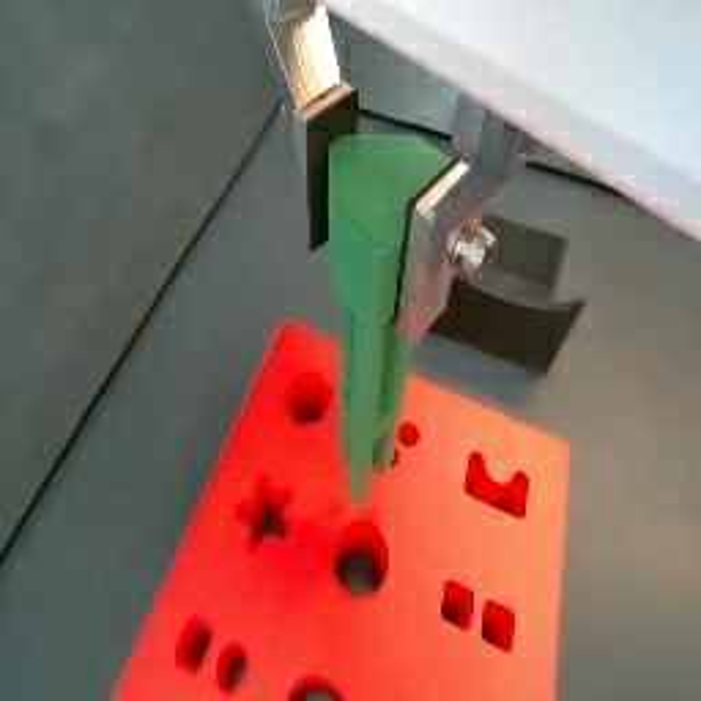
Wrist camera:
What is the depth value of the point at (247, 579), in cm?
26.2
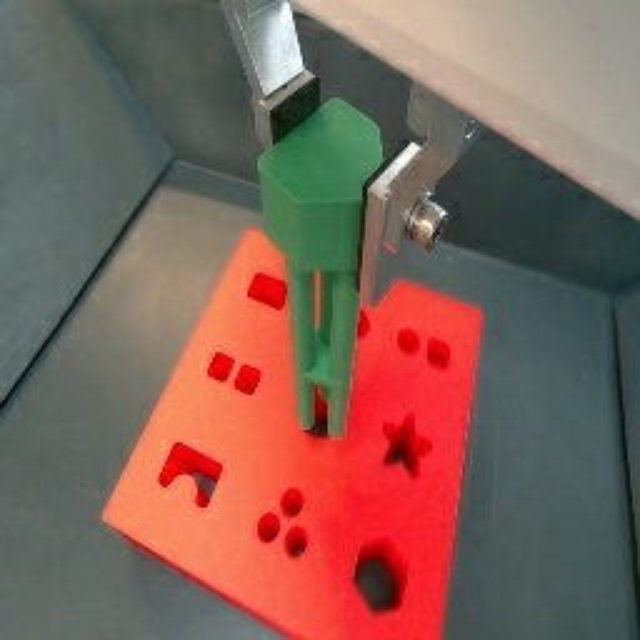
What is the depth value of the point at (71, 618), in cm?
28.2
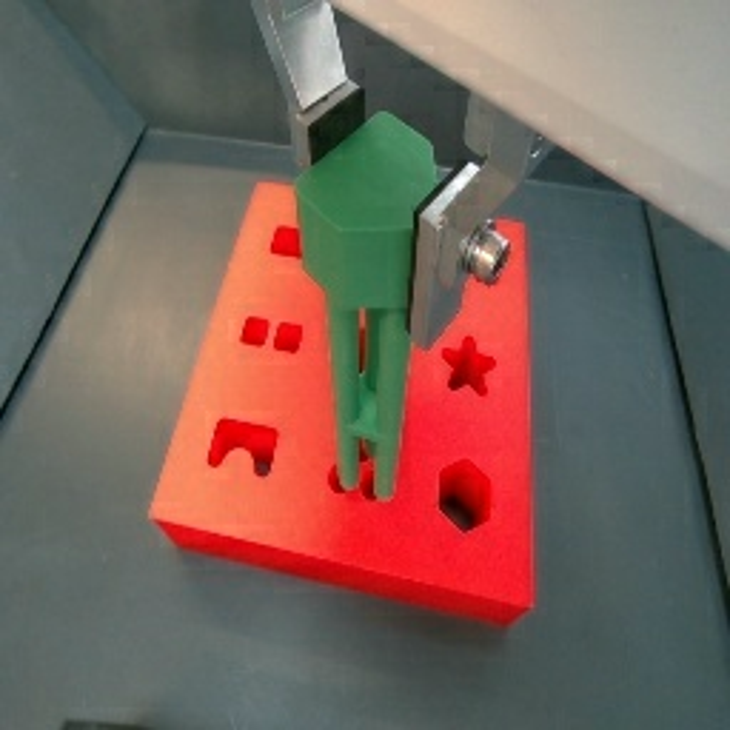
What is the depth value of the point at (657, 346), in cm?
37.5
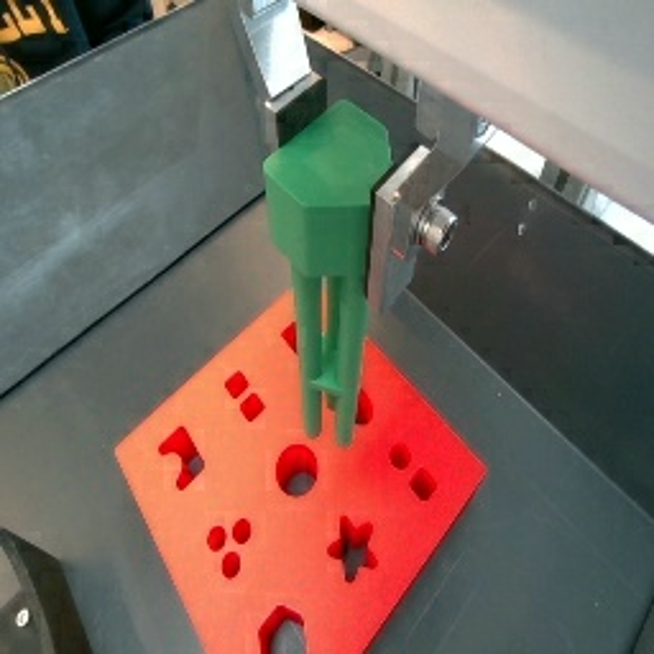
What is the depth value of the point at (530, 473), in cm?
37.3
